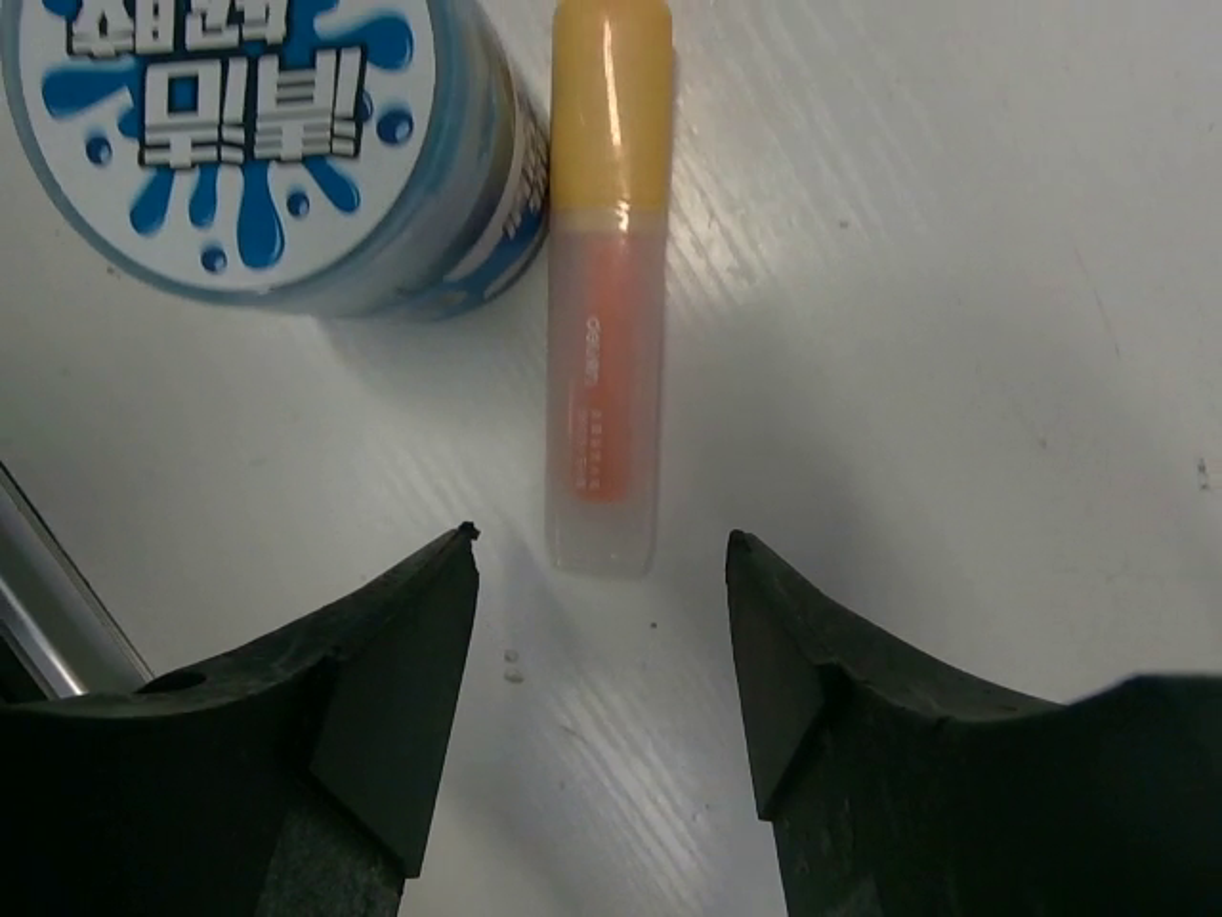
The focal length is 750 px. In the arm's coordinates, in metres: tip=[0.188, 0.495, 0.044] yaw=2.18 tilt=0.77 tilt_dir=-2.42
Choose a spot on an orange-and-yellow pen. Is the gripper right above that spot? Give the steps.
Orange-and-yellow pen: at (613, 62)
Spot straight below the gripper: (611, 529)
Error right in the image ≈ 0.002 m
Error up in the image ≈ 0.094 m
Image right, in the arm's axes = (cos(yaw), sin(yaw)) = (cos(2.18), sin(2.18)) = (-0.572, 0.820)
Image up, in the arm's axes = (-sin(yaw), cos(yaw)) = (-0.820, -0.572)
Move = error right × image right + error up × image up = 0.002 × (-0.572, 0.820) + 0.094 × (-0.820, -0.572) = (-0.078, -0.052) m
Goal = tip + move = (0.188, 0.495) + (-0.078, -0.052) = (0.110, 0.443) m
Length of the move = √((-0.078)² + (-0.052)²) = 0.094 m
Lined up (within 0.02 m)? 0.094 ≥ 0.02, so no
